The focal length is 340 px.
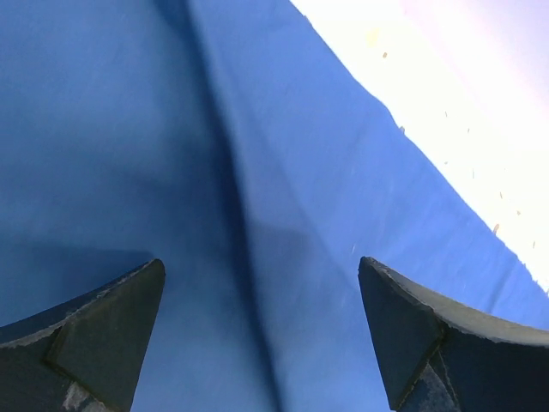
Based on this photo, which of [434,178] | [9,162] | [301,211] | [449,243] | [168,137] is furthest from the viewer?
[449,243]

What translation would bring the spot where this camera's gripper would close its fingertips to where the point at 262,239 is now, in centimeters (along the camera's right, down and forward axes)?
(-0.2, -0.7, 4.6)

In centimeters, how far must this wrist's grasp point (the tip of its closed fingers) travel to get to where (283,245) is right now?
5.6

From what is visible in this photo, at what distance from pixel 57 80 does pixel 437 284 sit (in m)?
0.321

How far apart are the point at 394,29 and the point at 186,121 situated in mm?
174

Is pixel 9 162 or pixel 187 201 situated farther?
pixel 187 201

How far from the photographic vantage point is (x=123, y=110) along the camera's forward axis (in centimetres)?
14.5

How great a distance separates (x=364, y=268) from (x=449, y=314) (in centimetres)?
5.4

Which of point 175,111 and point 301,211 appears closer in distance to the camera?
point 175,111

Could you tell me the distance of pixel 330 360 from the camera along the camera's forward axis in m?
0.243

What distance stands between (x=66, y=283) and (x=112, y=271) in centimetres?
1.8

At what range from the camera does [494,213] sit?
1.195 ft

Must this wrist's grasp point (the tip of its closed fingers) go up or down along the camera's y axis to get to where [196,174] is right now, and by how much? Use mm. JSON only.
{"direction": "up", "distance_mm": 41}

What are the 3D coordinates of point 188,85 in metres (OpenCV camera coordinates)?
(-0.044, -0.059, 0.158)

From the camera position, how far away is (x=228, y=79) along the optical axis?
16.9 centimetres

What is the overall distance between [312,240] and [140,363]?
0.409 feet

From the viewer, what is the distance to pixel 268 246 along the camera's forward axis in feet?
0.646

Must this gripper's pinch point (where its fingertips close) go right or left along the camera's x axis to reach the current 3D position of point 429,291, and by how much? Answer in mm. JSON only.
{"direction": "right", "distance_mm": 54}

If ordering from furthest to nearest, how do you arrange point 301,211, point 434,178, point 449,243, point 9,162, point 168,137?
point 449,243, point 434,178, point 301,211, point 168,137, point 9,162

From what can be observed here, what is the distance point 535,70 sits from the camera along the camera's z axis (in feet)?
1.197

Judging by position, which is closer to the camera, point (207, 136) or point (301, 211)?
point (207, 136)

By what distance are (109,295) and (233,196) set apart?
0.295 ft

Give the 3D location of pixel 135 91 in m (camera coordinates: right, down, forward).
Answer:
(-0.064, -0.052, 0.147)

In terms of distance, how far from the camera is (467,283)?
0.343 metres

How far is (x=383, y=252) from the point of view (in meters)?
0.257

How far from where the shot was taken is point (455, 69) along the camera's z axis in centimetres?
28.1

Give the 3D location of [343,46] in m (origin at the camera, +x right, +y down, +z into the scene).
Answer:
(0.041, -0.105, 0.215)
